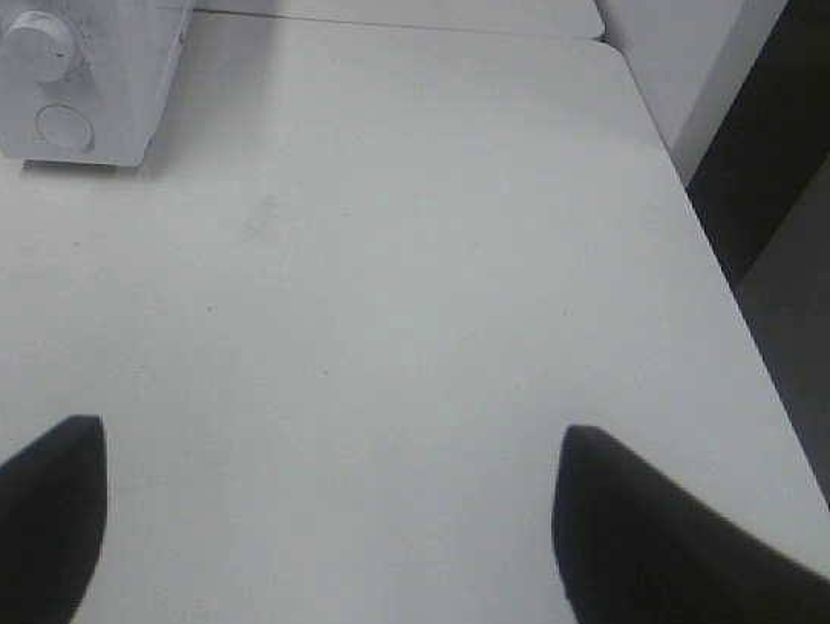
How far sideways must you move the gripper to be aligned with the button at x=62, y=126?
17.1 cm to the left

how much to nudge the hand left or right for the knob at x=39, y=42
16.3 cm to the left

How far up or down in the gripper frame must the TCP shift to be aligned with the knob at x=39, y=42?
3.9 cm up

